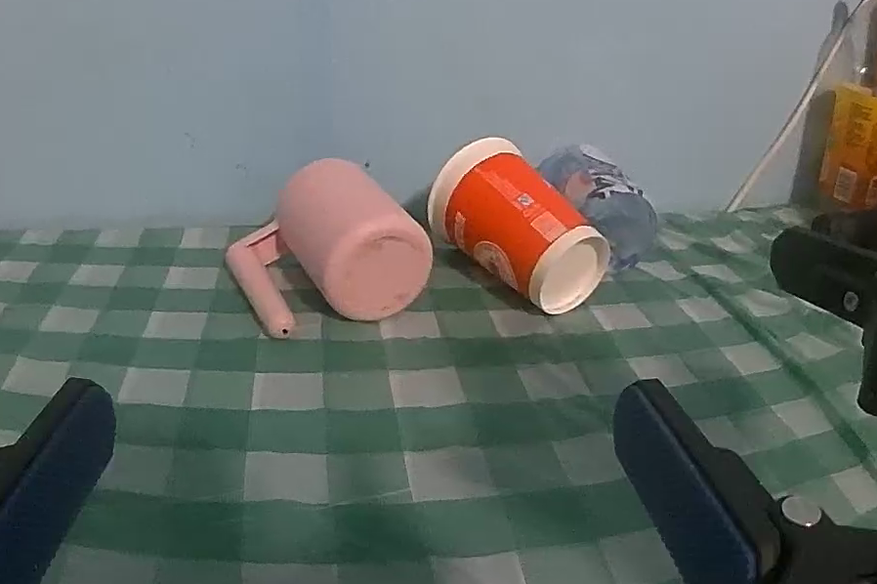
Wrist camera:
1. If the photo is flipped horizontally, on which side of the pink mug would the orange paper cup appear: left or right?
Left
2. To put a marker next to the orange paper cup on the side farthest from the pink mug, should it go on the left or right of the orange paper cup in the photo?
Right
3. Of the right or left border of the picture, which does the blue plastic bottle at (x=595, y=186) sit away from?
Left
